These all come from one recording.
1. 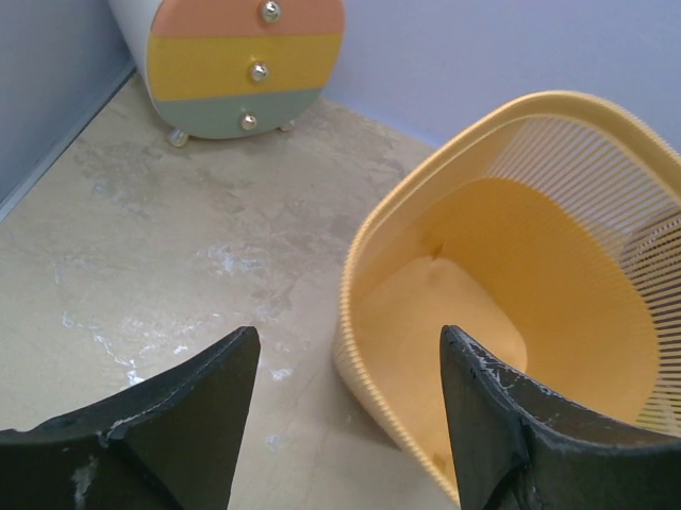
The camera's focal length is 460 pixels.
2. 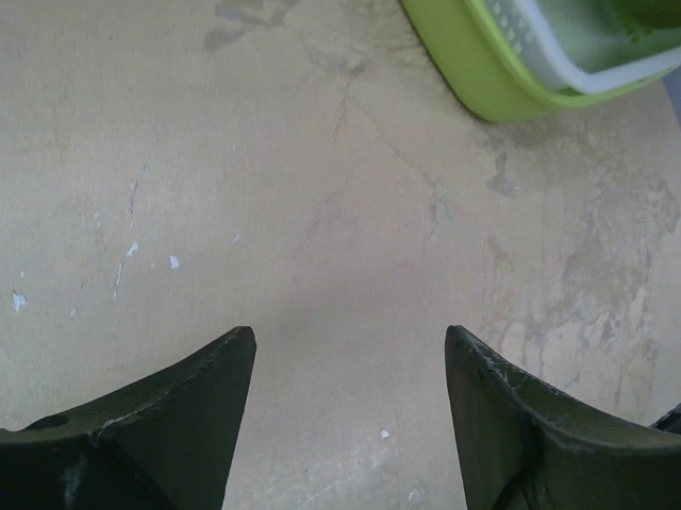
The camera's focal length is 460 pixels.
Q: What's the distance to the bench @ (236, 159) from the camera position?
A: It's roughly 28.9 cm from the lens.
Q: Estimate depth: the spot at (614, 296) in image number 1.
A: Its depth is about 36.0 cm.
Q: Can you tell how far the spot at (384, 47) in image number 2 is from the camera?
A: Close to 36.4 cm.
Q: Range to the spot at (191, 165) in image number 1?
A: About 60.0 cm.
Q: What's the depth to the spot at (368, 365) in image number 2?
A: Around 29.4 cm.
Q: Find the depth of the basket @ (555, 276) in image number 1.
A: Approximately 40.1 cm.
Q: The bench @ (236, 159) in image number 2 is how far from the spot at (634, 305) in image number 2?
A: Estimated: 39.5 cm.
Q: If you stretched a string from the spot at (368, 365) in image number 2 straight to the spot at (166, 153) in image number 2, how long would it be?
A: Around 17.7 cm, point to point.
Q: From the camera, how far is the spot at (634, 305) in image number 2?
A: I'd estimate 42.8 cm.
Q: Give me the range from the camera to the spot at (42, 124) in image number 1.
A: It's 53.9 cm away.
